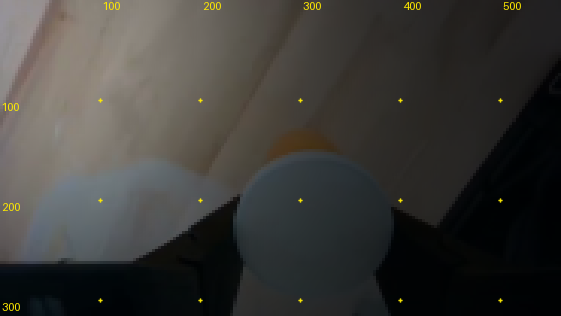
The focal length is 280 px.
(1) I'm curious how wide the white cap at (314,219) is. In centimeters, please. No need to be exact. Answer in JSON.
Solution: {"value_cm": 4}
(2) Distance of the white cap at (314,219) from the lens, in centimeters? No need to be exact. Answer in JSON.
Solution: {"value_cm": 8}
